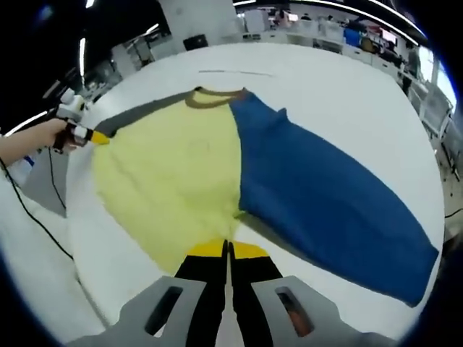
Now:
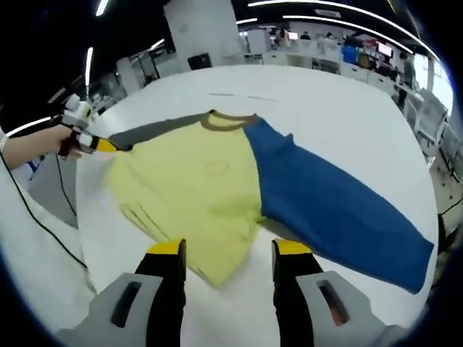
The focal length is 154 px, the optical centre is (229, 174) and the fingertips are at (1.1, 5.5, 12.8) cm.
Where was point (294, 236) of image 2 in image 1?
[276, 235]
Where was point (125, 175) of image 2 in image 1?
[107, 162]
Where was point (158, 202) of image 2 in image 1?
[134, 189]
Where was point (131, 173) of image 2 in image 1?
[113, 158]
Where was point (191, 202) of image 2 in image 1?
[166, 188]
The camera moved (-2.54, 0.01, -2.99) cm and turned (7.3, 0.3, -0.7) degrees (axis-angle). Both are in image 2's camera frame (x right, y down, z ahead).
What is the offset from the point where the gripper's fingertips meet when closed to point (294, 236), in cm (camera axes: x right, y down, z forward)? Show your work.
Same point in image 1: (276, 235)
Lens distortion: too large to triangulate
Estimated depth ≈ 14.2 cm
Right of the camera ≈ 6.9 cm
Down from the camera ≈ 6.6 cm
From the fingertips = (right, down, depth) - fingertips = (6.9, 6.6, 14.2) - (1.1, 5.5, 12.8) = (5.8, 1.1, 1.4) cm
Would closing now pinch that exact spot? no
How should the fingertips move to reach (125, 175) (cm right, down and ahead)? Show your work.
Same point in image 1: (107, 162)
Lens distortion: too large to triangulate
Estimated depth ≈ 26.4 cm
Right of the camera ≈ -21.3 cm
Down from the camera ≈ 0.2 cm
From the fingertips = (right, down, depth) - fingertips = (-21.3, 0.2, 26.4) - (1.1, 5.5, 12.8) = (-22.4, -5.3, 13.6) cm
Would closing now pinch that exact spot? no
